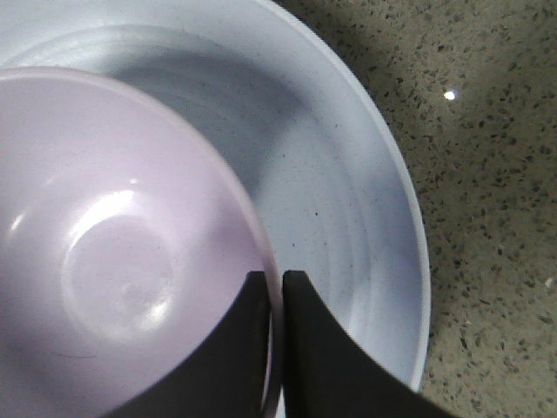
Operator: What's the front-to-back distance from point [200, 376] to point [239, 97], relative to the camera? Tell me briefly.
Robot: Something like 9.7 cm.
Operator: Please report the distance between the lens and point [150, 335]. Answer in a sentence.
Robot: Point [150, 335] sits about 15.6 cm away.
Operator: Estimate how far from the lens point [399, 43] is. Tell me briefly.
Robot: Roughly 16.9 cm from the viewpoint.
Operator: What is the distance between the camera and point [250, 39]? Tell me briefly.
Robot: Estimated at 15.5 cm.
